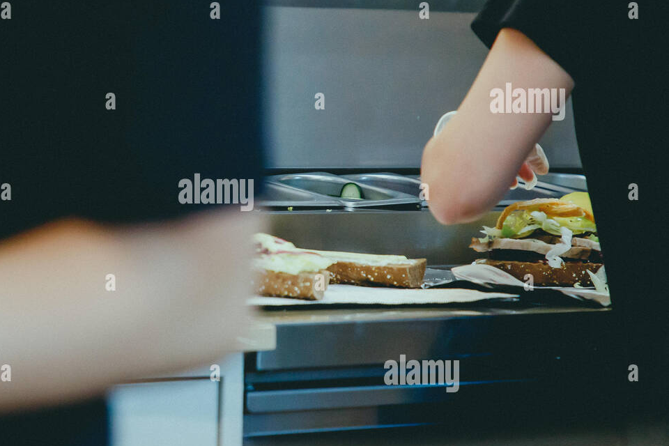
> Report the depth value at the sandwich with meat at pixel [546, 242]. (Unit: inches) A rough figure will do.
53 in.
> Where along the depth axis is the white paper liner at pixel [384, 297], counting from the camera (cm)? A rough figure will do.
Depth: 124 cm.
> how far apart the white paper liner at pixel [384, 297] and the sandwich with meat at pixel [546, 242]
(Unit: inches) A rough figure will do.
It comes to 10 in.
